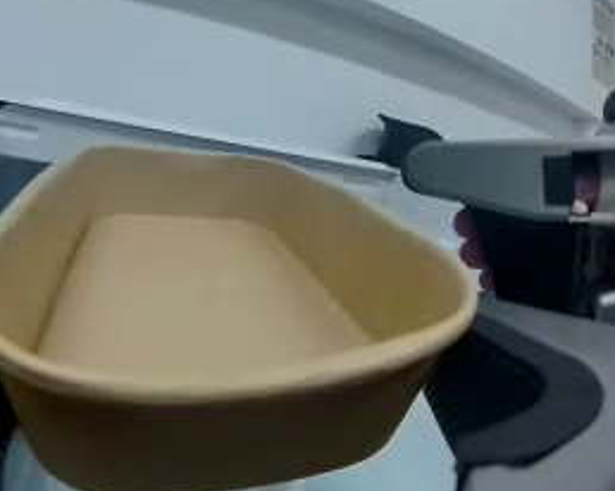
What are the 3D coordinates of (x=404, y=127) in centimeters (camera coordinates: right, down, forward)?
(35.6, -40.4, 124.6)

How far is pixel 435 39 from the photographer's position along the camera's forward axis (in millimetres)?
1209

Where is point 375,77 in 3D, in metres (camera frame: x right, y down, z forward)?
(0.272, -0.602, 1.238)

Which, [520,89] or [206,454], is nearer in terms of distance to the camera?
[206,454]

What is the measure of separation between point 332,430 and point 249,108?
1.101 meters

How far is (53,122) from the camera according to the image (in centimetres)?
17.4

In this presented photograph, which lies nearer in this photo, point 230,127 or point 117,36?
point 117,36

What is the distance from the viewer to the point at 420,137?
1.300 m

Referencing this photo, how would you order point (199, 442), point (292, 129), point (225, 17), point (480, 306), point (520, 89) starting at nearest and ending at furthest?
point (199, 442) < point (480, 306) < point (225, 17) < point (292, 129) < point (520, 89)

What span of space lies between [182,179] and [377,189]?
0.199m

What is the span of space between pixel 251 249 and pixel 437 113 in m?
1.477

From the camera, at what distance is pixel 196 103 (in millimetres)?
988

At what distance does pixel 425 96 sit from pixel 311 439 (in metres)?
1.508

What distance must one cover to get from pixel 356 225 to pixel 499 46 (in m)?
1.606

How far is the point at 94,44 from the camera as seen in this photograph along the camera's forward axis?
0.785 m

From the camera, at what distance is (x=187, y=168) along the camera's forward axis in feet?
0.617

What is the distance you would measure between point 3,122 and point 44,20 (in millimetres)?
939

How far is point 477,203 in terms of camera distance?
6.24 inches

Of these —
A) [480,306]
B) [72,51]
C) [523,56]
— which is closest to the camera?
[480,306]

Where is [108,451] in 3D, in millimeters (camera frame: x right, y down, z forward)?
(-41, 50, 73)

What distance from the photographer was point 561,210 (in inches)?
5.50

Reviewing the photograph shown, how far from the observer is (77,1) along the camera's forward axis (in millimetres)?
714

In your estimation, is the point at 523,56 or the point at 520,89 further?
the point at 520,89
